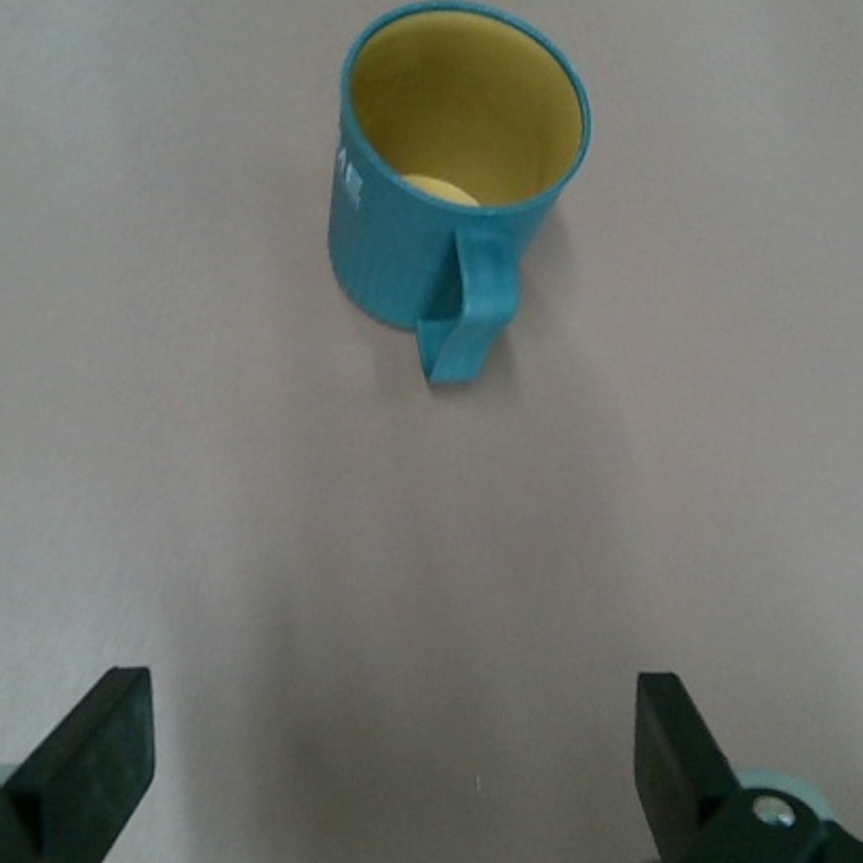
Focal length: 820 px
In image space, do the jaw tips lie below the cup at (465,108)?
yes
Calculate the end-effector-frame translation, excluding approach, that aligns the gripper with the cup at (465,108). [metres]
0.016 meters to the right, 0.149 meters up
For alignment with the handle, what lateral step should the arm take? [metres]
0.019 meters to the right
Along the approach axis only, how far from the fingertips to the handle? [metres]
0.092 meters
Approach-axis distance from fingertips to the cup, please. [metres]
0.153 meters
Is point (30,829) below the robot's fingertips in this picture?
yes
